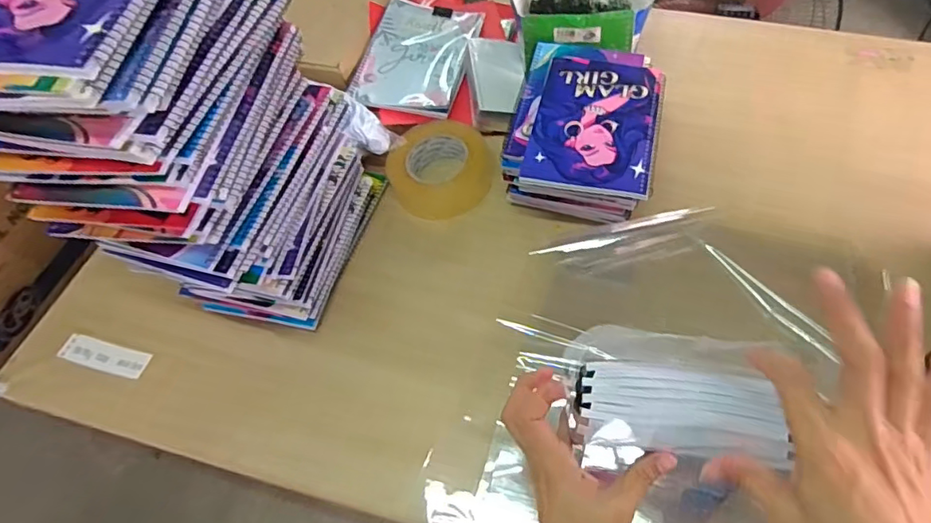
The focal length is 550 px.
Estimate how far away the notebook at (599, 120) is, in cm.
65.7
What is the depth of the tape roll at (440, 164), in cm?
73.3
